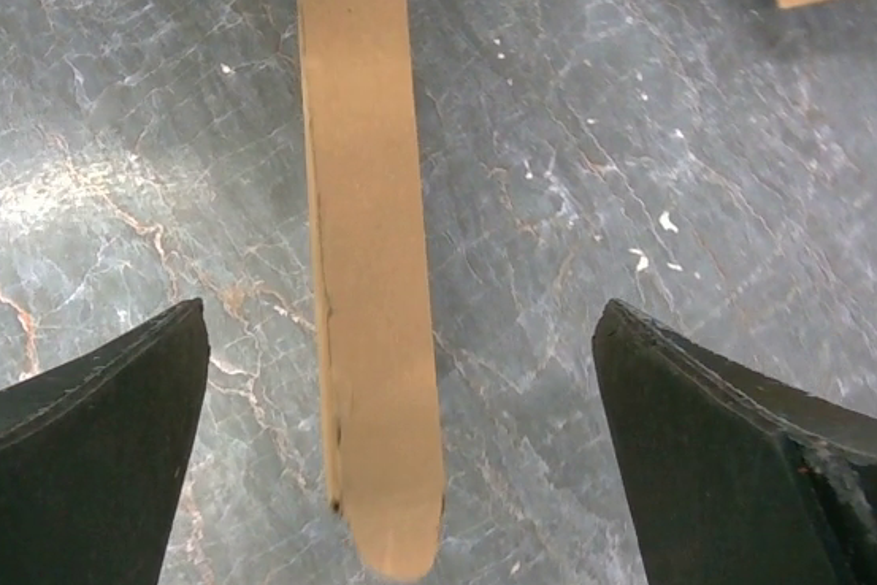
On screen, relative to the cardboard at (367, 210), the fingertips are lower.
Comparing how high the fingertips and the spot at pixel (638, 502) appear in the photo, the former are higher.
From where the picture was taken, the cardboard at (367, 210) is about 7.2 inches away.
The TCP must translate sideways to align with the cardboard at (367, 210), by 0.4 inches left.
